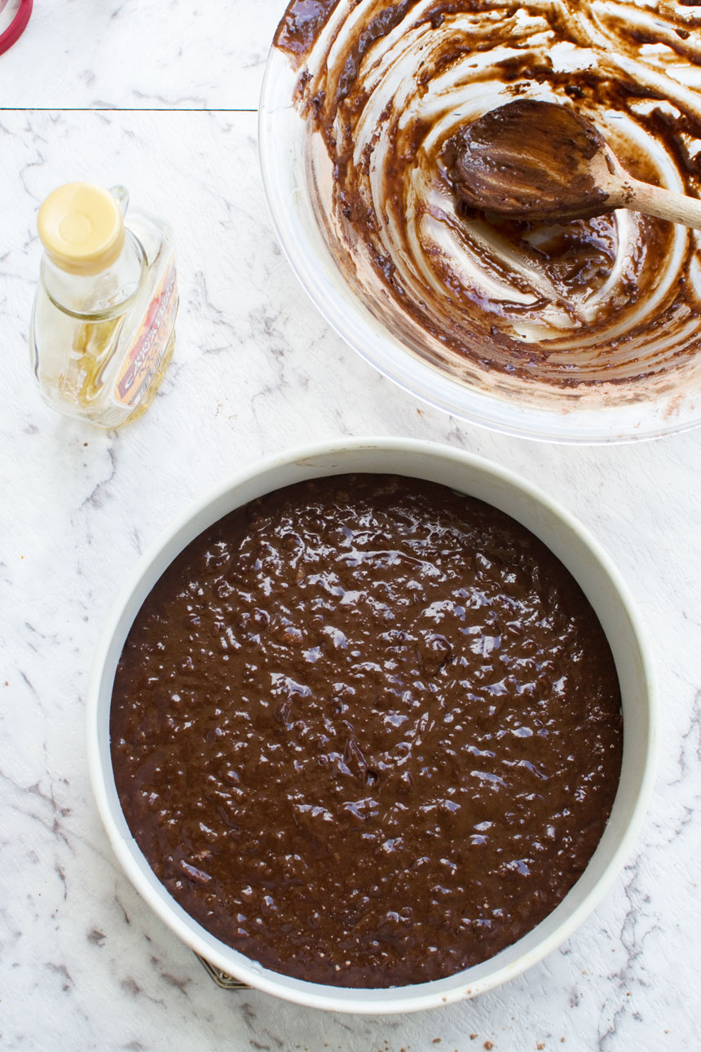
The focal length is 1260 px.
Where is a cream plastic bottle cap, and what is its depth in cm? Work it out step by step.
Pixel: (81, 228)
Opposite edges: (64, 186), (98, 272)
Apparent size = √((98 - 64)² + (272 - 186)²) = 92 px
True size ≈ 3.4 cm
Depth = focal length · true size / apparent size = 1260 · 3.4 / 92 = 46.6 cm
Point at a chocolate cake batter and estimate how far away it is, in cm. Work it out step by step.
Pixel: (367, 732)
Opposite edges: (186, 551), (544, 913)
Apparent size = √((544 - 186)² + (913 - 551)²) = 509 px
True size ≈ 21.8 cm
Depth = focal length · true size / apparent size = 1260 · 21.8 / 509 = 54.0 cm
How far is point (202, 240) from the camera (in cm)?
60.7
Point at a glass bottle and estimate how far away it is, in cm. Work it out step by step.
Pixel: (101, 305)
Opposite edges: (101, 187), (103, 425)
Apparent size = √((103 - 101)² + (425 - 187)²) = 238 px
True size ≈ 10.0 cm
Depth = focal length · true size / apparent size = 1260 · 10.0 / 238 = 52.9 cm
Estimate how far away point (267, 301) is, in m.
0.60
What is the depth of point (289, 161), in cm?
53.5
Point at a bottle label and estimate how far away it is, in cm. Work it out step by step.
Pixel: (149, 341)
Opposite edges: (125, 404), (174, 260)
Apparent size = √((174 - 125)² + (404 - 260)²) = 152 px
True size ≈ 6.7 cm
Depth = focal length · true size / apparent size = 1260 · 6.7 / 152 = 55.5 cm
